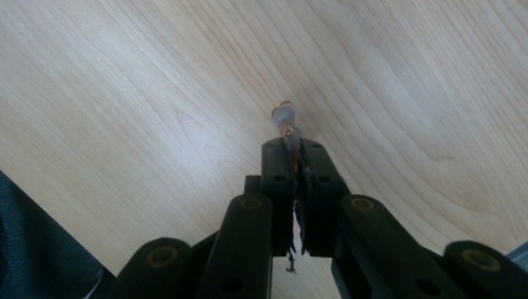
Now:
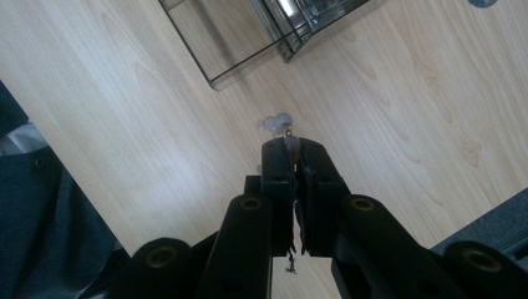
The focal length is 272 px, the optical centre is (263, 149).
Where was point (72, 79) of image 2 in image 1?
out of view
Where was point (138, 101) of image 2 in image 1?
[54, 20]
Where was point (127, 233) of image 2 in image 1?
[90, 232]
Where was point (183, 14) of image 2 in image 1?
out of view
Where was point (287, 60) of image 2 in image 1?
out of view
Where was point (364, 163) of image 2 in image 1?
[456, 69]
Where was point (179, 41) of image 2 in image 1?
out of view
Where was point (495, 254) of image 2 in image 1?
on the gripper
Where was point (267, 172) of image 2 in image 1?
on the gripper
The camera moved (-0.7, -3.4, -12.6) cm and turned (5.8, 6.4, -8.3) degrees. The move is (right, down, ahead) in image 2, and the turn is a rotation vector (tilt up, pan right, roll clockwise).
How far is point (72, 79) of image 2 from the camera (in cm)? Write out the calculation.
Match in image 1: out of view, so can't triangulate
Estimated depth ≈ 28.3 cm
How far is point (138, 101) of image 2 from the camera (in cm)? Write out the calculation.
Match in image 1: (54, 20)
Lens distortion: small
Corrected for the turn = (54, 20) rotated by (-5.8, -6.4, 8.3) degrees = (34, 10)
Disparity in x = 34 − 138 = -104 px
Pixels from centre = 34 − 263 = -229 px
Depth = (focal length × move right − pixels from centre × move ahead) / disparity = (272 × (-0.7) − (-229) × (-12.6)) / (-104) = (-190.4 − 2885.4) / (-104) = -3075.8 / (-104) = 29.6 cm
